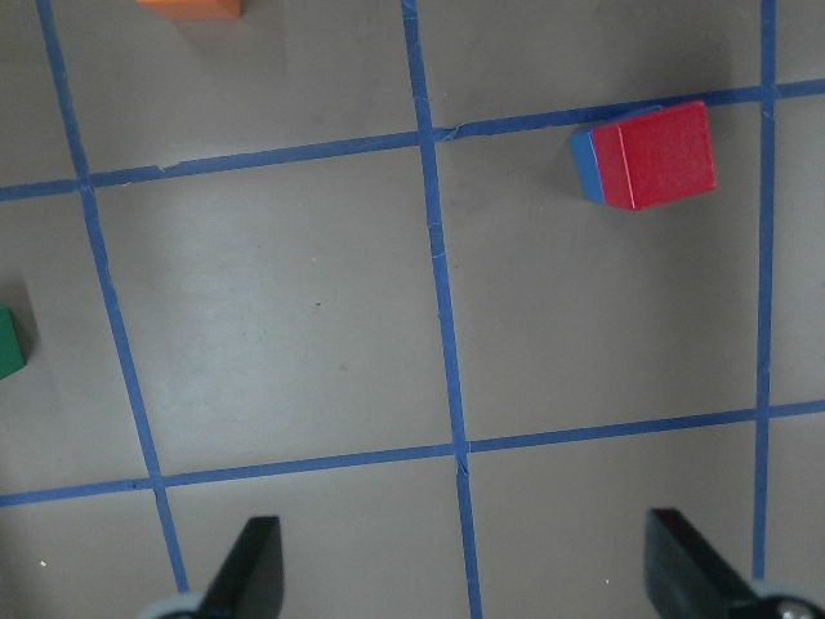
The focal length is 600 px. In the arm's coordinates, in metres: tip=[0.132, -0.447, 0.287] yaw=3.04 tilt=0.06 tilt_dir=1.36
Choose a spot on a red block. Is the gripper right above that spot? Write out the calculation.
Red block: at (654, 157)
Going straight down, the gripper lands at: (434, 318)
Error right in the image ~ 0.119 m
Error up in the image ~ 0.108 m
Image right, in the arm's axes = (cos(yaw), sin(yaw)) = (cos(3.04), sin(3.04)) = (-0.995, 0.101)
Image up, in the arm's axes = (-sin(yaw), cos(yaw)) = (-0.101, -0.995)
Move = error right * image right + error up * image up = 0.119 * (-0.995, 0.101) + 0.108 * (-0.101, -0.995) = (-0.129, -0.095) m
Goal = tip + move = (0.132, -0.447) + (-0.129, -0.095) = (0.003, -0.542) m
Distance to move = sqrt((-0.129)**2 + (-0.095)**2) = 0.160 m
Lined up (within 0.02 m)? 0.160 >= 0.02, so no
